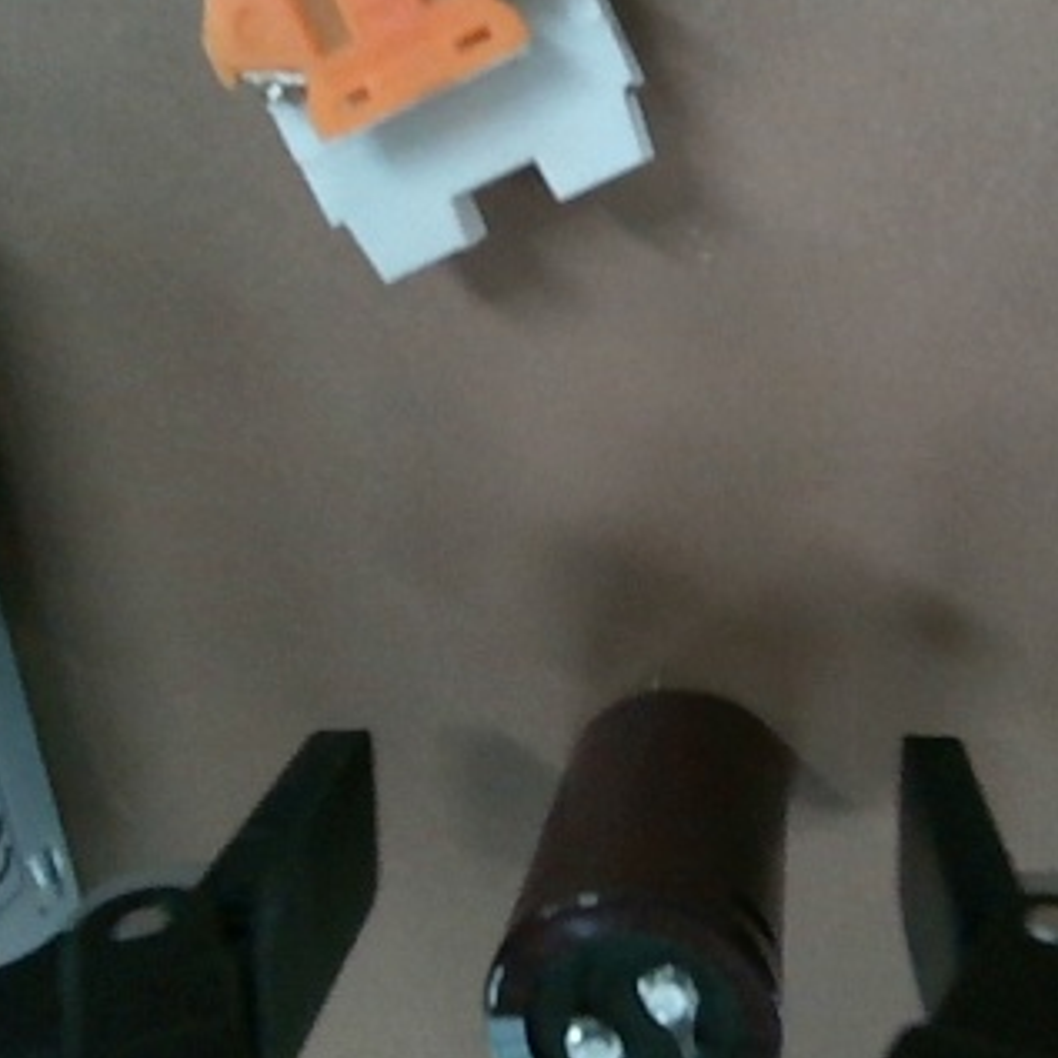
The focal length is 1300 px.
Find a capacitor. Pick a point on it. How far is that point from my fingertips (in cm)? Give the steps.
Where the fingertips would meet: pixel (633, 840), depth ≈ 16.4 cm
Capacitor: pixel (639, 906), depth ≈ 12.0 cm
Ahead = object depth - fingertip depth = 12.0 - 16.4 = -4.4 cm
Right of the fingertips ≈ 0.3 cm
Down from the fingertips ≈ -1.1 cm
Distance = sqrt(ahead^2 + right^2 + down^2) = sqrt((-4.4)^2 + 0.3^2 + (-1.1)^2) = 4.5 cm
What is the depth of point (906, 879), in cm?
14.9
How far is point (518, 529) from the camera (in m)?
0.162
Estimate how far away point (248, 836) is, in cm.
13.0
